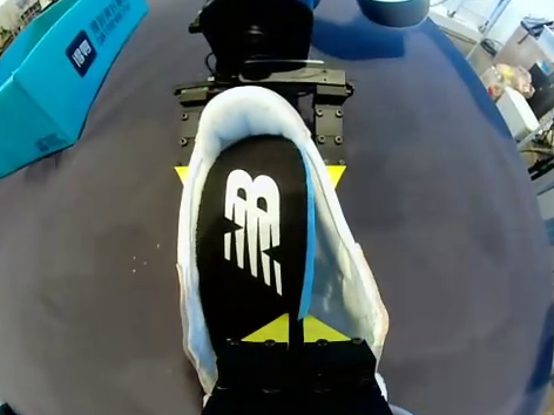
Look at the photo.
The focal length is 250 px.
(1) what is distance of the point at <181, 89> to the camera
Answer in inches. Reply in plain English.
Solution: From the lens, the point at <181, 89> is about 6.6in away.
(2) Given the insole at pixel <254, 228> and the point at <443, 233>, return the one closer to the camera. Reply in plain English.
Solution: Looking at the insole at pixel <254, 228> and the point at <443, 233>, the camera sits closer to the insole at pixel <254, 228>.
(3) What's the z-distance of the point at <464, 371> from the camera (inches)? Reply in plain English.
Solution: The point at <464, 371> lies at roughly 6.1in from the camera.
(4) Depth of the point at <416, 382> from the viewer (inches)? Reply in plain English.
Solution: The point at <416, 382> sits 6.2in from the camera.
